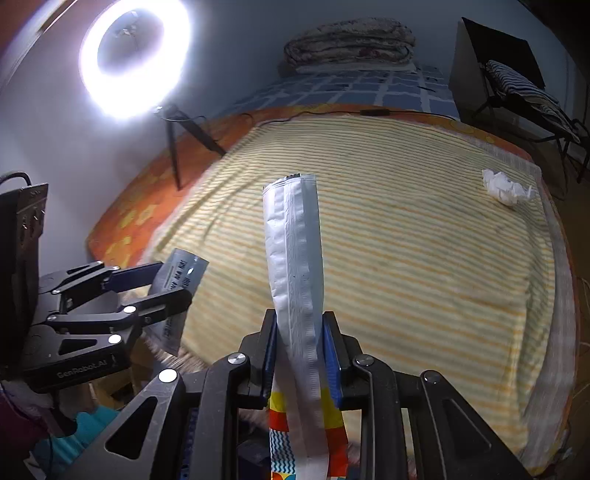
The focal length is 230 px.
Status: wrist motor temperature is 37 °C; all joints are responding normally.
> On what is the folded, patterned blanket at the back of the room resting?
The folded blanket is resting on a bed with a blue patterned cover.
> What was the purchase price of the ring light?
The price of the ring light cannot be determined from the photo.
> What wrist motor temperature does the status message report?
The reported wrist motor temperature is 37 °C.
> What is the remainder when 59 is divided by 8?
The remainder is 3.
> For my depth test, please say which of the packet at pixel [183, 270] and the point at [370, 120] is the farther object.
point at [370, 120]
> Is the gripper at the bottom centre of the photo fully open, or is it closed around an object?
The gripper is closed around an object.
